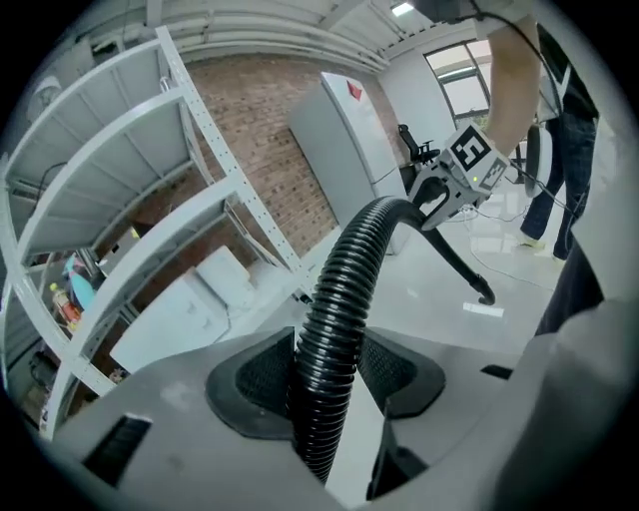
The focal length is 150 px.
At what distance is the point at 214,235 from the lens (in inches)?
35.75

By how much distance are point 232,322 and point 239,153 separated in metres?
1.16

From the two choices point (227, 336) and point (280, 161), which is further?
point (280, 161)

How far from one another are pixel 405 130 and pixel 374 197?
9.508 ft

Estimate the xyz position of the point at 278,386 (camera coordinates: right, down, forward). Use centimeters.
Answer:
(-3.2, 9.3, 8.4)

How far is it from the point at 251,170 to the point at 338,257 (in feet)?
4.14

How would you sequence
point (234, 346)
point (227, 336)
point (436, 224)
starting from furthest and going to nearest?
1. point (227, 336)
2. point (436, 224)
3. point (234, 346)

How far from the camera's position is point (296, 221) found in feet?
4.30

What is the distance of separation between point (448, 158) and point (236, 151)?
4.275 ft

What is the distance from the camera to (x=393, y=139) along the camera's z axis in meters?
2.38

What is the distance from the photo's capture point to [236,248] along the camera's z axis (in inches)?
39.87

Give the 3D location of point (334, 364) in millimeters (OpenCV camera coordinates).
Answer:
(7, 73, 88)

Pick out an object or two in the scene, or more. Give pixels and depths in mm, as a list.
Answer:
- hose (334, 328): 94 mm

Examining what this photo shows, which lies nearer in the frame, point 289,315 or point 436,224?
point 436,224

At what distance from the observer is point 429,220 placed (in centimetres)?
24.1

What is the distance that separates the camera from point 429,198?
27.2cm

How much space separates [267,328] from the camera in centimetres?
102.2

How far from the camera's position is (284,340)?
0.09 metres
